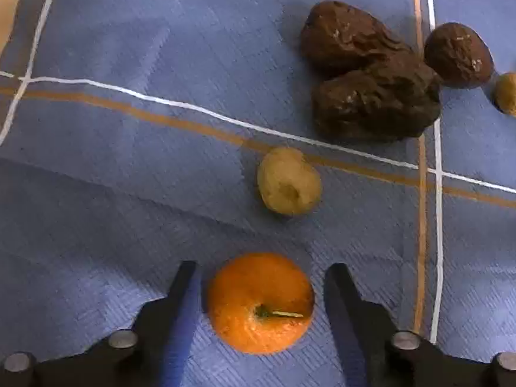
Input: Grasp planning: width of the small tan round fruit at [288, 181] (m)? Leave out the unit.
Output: 0.023
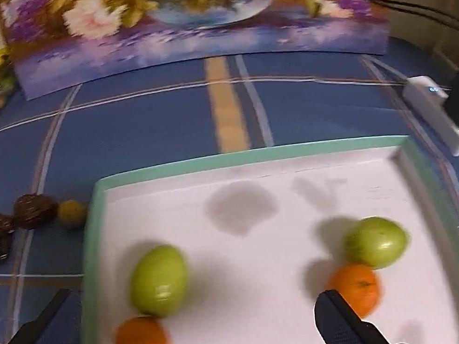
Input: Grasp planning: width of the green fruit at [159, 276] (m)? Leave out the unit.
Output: 0.035
